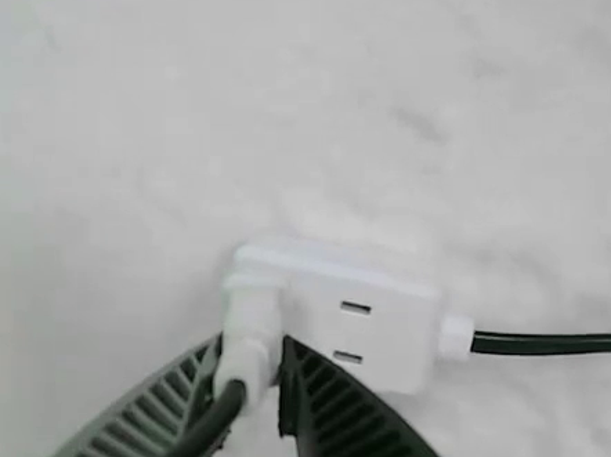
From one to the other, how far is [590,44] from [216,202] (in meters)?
0.089

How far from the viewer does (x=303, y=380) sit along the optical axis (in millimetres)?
118

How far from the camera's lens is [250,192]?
0.153 m

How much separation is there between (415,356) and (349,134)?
0.176 ft

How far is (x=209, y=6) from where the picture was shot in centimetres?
14.6

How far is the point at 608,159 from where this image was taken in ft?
0.449

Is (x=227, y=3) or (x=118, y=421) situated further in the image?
(x=227, y=3)

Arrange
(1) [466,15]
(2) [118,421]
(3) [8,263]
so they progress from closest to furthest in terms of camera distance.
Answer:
(2) [118,421], (1) [466,15], (3) [8,263]

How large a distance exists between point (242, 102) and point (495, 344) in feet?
0.268

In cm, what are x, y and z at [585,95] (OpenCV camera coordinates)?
(5.9, -2.8, 13.5)

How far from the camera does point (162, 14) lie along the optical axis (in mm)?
149

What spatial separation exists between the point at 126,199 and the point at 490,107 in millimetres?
91

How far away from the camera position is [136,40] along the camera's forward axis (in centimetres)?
15.1

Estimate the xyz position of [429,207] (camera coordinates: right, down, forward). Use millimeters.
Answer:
(28, -5, 146)

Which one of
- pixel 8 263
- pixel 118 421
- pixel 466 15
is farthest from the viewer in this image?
pixel 8 263

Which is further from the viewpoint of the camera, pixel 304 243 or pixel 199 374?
pixel 304 243

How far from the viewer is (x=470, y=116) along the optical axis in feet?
0.460

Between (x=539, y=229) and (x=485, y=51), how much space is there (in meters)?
0.041

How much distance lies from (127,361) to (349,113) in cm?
8.9

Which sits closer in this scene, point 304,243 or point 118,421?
point 118,421

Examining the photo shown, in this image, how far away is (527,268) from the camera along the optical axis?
0.473ft

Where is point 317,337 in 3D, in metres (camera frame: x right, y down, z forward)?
(0.003, 0.025, 0.144)

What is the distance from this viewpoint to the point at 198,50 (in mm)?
149
